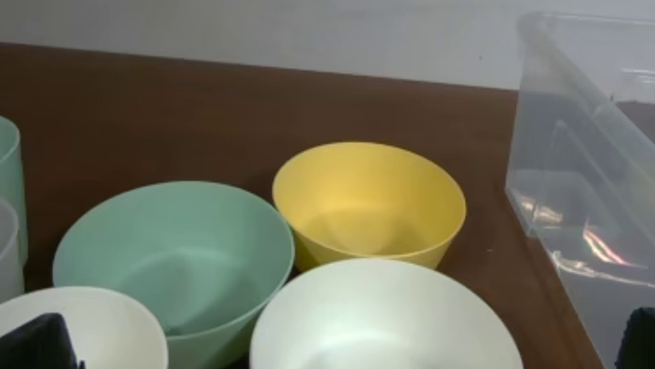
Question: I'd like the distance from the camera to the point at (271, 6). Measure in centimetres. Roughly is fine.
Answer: 58 cm.

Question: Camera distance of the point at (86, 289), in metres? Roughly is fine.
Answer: 0.22 m.

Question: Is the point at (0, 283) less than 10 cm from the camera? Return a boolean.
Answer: False

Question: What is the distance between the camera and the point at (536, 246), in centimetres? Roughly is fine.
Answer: 39 cm.

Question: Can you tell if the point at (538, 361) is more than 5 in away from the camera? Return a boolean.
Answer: True

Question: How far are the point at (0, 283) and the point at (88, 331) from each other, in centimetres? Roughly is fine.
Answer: 5 cm.

